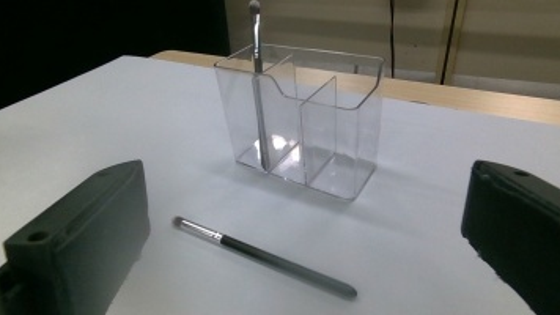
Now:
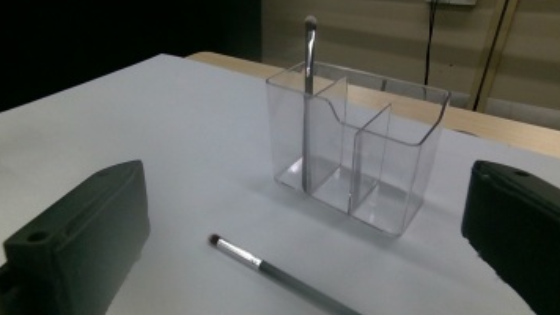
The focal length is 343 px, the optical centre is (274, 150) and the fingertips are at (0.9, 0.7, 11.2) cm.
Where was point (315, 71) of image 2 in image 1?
[263, 53]
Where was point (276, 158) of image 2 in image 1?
[234, 141]
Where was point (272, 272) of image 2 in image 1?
[233, 244]
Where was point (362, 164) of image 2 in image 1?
[311, 136]
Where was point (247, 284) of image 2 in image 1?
[211, 258]
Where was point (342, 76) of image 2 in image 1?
[288, 54]
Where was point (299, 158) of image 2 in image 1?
[256, 139]
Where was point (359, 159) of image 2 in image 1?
[307, 131]
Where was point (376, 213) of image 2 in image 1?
[331, 181]
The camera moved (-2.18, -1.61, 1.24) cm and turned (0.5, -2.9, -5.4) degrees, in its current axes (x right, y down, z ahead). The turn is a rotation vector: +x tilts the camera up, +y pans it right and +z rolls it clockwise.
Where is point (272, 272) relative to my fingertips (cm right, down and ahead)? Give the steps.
Same point in image 1: (233, 244)
Lens distortion: small
Without the rotation = (233, 244) rotated by (-0.5, 2.9, 5.4) degrees = (242, 243)
Parallax in x = 242 - 272 = -30 px
Pixels from centre = 242 - 274 = -32 px
Depth = (focal length * move right - pixels from centre * move ahead) / parallax = (343 * (-2.18) - (-32) * 1.24) / (-30) = (-747.74 - (-39.68)) / (-30) = -708.06 / (-30) = 23.6 cm
Right of the camera = (x - centre x) * depth / focal length = (272 - 274) * 23.6 / 343 = -0.1 cm
Down from the camera = (y - centre y) * depth / focal length = (272 - 150) * 23.6 / 343 = 8.4 cm
Offset = (right, down, depth) - fingertips = (-0.1, 8.4, 23.6) - (0.9, 0.7, 11.2) = (-1.0, 7.7, 12.4) cm
Would closing now pinch that exact spot? no
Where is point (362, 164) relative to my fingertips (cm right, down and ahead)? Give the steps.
Same point in image 1: (311, 136)
Lens distortion: small
Without the rotation = (311, 136) rotated by (-0.5, 2.9, 5.4) degrees = (330, 143)
Parallax in x = 330 - 362 = -32 px
Pixels from centre = 330 - 274 = 56 px
Depth = (focal length * move right - pixels from centre * move ahead) / parallax = (343 * (-2.18) - 56 * 1.24) / (-32) = (-747.74 - 69.44) / (-32) = -817.18 / (-32) = 25.5 cm
Right of the camera = (x - centre x) * depth / focal length = (362 - 274) * 25.5 / 343 = 6.5 cm
Down from the camera = (y - centre y) * depth / focal length = (164 - 150) * 25.5 / 343 = 1.0 cm
Offset = (right, down, depth) - fingertips = (6.5, 1.0, 25.5) - (0.9, 0.7, 11.2) = (5.6, 0.3, 14.3) cm
Would closing now pinch that exact spot? no
